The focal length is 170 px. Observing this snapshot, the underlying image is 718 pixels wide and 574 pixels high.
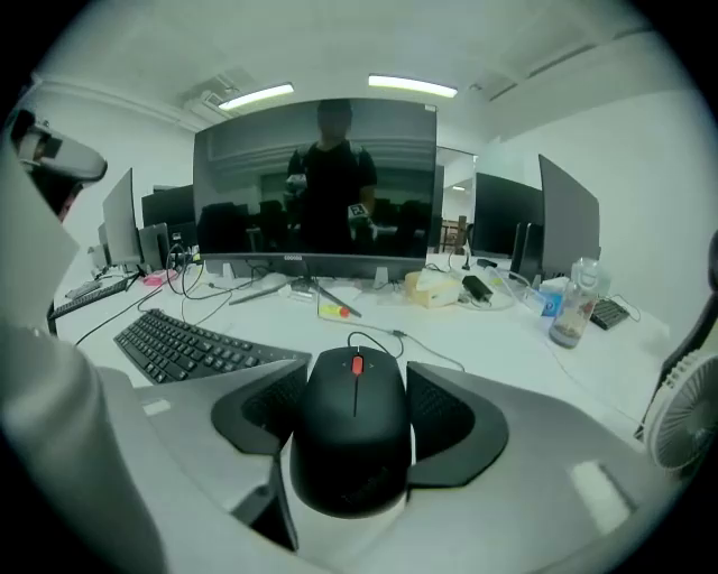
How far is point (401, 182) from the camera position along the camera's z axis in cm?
31.2

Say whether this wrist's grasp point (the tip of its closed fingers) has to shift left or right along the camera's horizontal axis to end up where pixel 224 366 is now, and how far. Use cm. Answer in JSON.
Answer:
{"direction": "left", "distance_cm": 16.4}

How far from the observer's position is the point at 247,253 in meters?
0.372

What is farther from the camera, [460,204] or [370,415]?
[460,204]

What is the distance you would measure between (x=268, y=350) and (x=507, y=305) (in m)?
0.574

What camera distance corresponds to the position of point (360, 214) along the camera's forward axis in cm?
33.9

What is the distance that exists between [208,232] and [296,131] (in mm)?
337

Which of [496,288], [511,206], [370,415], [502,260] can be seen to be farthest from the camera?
[502,260]

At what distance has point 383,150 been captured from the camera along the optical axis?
0.948 feet

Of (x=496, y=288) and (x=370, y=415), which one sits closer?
(x=370, y=415)

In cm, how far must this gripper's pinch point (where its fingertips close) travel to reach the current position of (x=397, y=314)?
27.4

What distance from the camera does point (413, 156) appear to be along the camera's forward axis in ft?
0.955

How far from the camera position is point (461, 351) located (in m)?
0.257

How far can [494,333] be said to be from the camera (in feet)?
0.958

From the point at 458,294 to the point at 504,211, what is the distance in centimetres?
60.0

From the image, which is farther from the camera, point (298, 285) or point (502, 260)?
point (502, 260)

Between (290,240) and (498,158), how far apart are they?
10.234ft

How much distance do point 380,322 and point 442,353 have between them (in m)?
0.132

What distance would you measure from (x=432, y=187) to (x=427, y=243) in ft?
0.401

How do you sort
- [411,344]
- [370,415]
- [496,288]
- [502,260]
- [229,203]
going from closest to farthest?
[370,415]
[411,344]
[229,203]
[496,288]
[502,260]

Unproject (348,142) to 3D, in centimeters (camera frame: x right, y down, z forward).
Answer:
(-2.3, -28.1, 28.4)

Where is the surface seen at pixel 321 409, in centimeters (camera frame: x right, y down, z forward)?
(-1.8, 6.0, 6.8)

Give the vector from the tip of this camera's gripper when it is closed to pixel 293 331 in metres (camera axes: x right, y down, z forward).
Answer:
(-0.118, 0.039, 0.193)

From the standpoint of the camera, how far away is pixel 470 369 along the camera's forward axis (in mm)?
220

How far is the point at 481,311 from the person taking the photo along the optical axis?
1.219 feet

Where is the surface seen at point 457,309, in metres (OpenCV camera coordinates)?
(0.238, 0.068, 0.379)

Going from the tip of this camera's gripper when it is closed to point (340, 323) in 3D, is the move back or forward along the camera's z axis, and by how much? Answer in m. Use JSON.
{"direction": "forward", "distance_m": 0.223}
